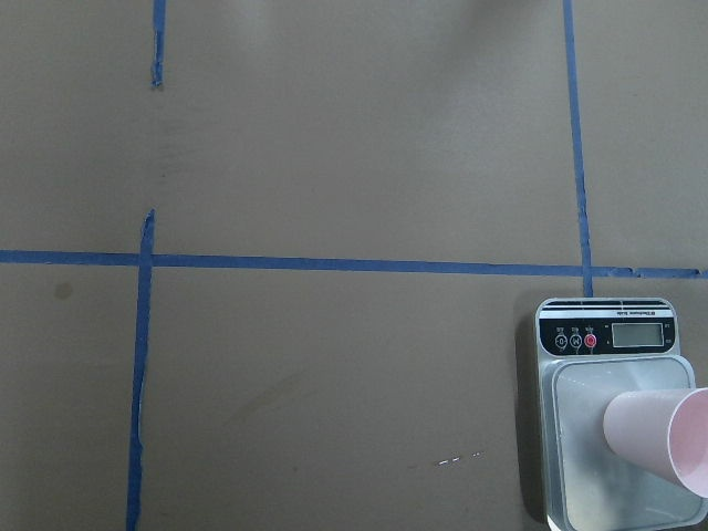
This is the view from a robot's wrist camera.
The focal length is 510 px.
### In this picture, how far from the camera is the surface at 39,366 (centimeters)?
39.0 centimeters

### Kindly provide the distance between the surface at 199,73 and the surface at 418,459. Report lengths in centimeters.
38.1 centimeters

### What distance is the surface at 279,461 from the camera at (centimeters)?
41.6 centimeters

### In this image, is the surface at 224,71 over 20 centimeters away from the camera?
yes

